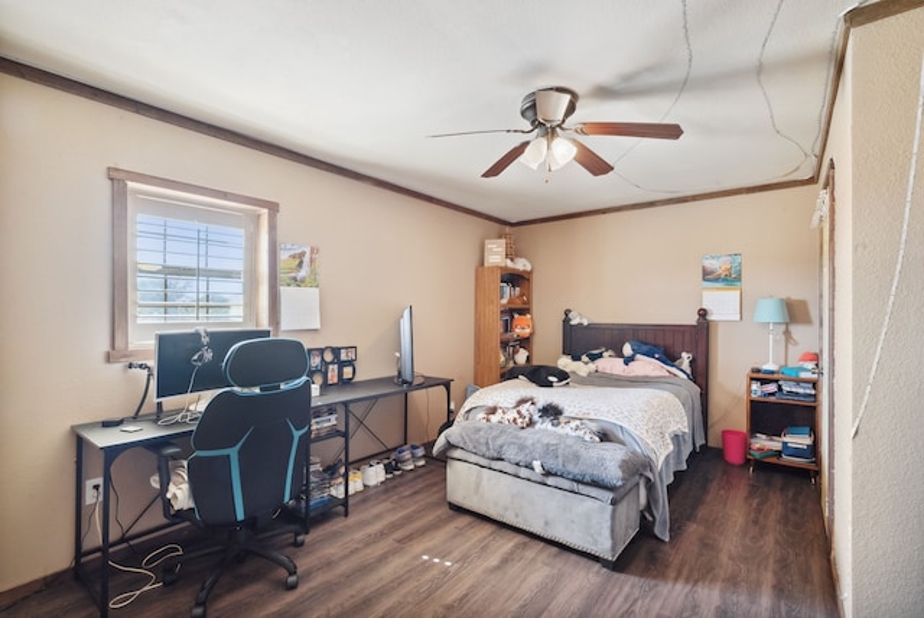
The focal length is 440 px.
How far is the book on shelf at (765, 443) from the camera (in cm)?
363.5
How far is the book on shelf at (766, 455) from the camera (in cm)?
356.6
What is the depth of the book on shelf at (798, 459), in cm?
344.5
